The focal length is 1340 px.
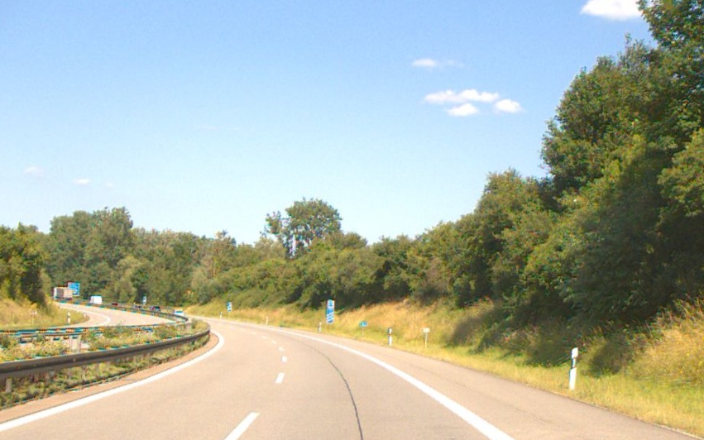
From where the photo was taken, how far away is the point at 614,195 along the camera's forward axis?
1996 inches

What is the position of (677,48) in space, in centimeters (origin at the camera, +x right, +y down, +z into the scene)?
(957, -479, 3947)

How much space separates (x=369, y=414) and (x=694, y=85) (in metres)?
22.1

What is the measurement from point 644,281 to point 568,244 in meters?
2.95

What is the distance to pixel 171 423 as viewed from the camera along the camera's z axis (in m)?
20.4

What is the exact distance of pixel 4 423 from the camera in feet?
66.4

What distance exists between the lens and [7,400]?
2382 cm

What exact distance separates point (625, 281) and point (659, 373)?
8.48 meters

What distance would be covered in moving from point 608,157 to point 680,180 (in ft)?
85.9

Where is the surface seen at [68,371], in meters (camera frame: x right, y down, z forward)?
(-6.88, 3.51, 32.42)

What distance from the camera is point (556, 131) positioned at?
64.2 m

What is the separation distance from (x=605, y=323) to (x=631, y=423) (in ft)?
94.0

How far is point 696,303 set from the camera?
132ft

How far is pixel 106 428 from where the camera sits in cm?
1920

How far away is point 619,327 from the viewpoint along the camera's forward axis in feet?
140

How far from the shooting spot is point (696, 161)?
36.0 meters

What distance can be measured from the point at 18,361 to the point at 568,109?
43782mm

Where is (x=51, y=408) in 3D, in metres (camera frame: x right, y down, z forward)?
(-5.30, 3.19, 23.63)
